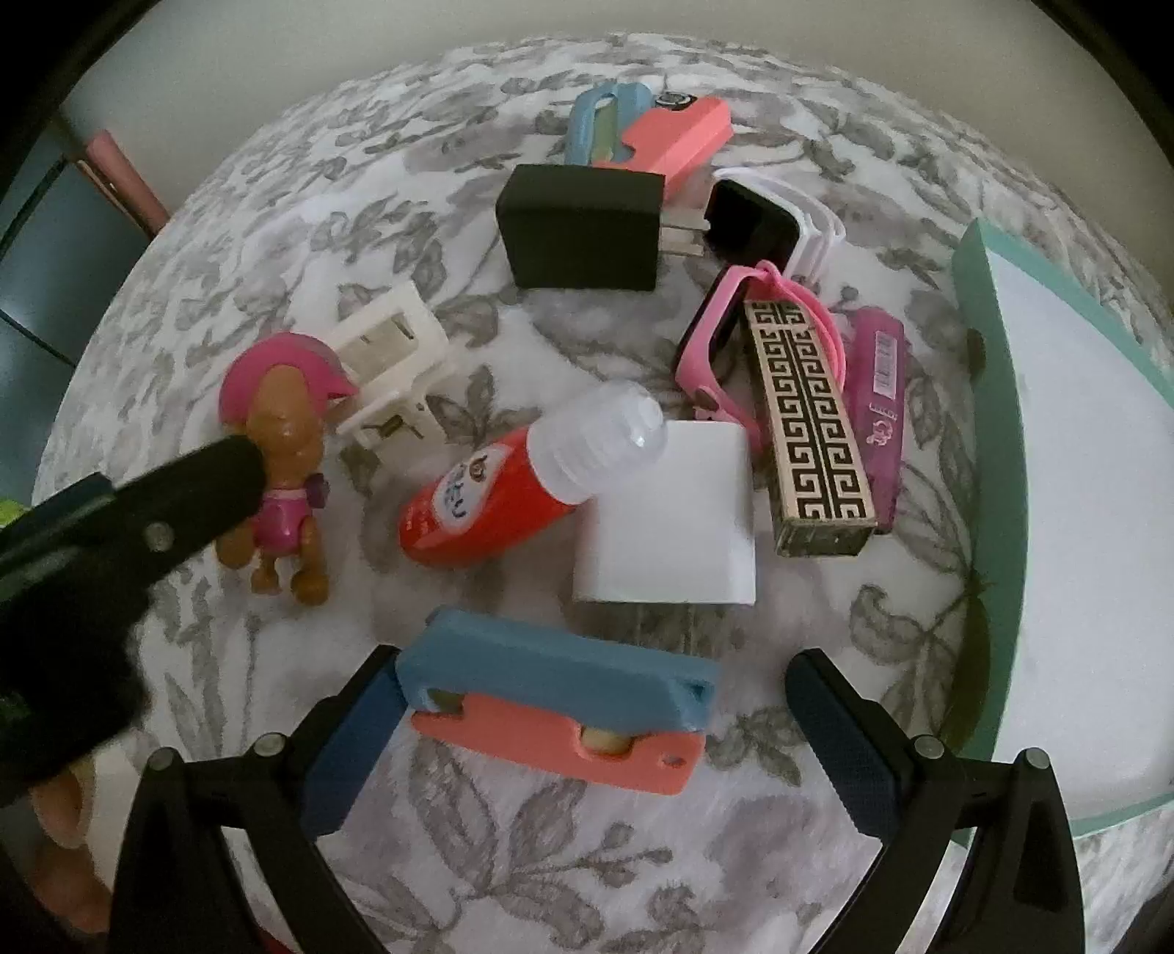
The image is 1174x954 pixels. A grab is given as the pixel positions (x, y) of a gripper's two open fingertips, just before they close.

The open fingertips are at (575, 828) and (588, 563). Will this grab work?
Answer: No

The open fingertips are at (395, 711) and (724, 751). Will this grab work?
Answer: Yes

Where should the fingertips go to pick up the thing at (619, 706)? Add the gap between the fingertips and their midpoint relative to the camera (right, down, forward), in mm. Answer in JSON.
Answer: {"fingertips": [[402, 704], [729, 665]], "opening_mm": 87, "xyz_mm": [-10, 44, 106]}

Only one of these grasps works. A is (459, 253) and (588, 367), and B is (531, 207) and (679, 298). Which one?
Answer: B

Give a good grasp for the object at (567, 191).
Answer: [[499, 250], [689, 244]]

